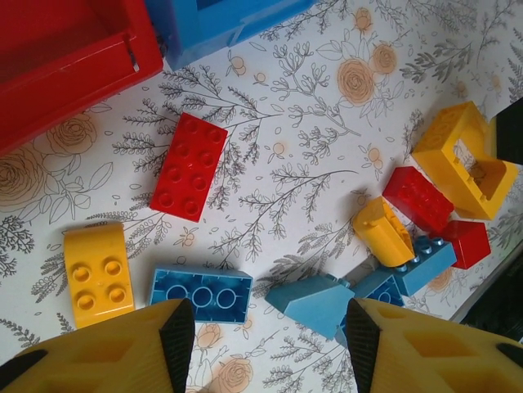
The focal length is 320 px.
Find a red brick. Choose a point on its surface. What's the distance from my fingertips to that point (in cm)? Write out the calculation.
Where the fingertips would meet: at (270, 313), depth: about 9.4 cm
Red brick: at (189, 165), depth: about 19.9 cm
Forward = object depth - fingertip depth = 19.9 - 9.4 = 10.5 cm
Right of the fingertips: about -4.8 cm
Down from the fingertips: about -5.4 cm
Distance = sqrt(forward^2 + right^2 + down^2) = sqrt(10.5^2 + (-4.8)^2 + (-5.4)^2) = 12.7 cm
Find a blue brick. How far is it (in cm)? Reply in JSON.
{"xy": [202, 295], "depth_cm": 20.4}
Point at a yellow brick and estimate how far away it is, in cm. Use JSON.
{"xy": [96, 274], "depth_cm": 18.0}
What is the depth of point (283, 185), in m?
0.248
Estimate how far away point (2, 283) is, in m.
0.178
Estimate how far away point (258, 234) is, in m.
0.240
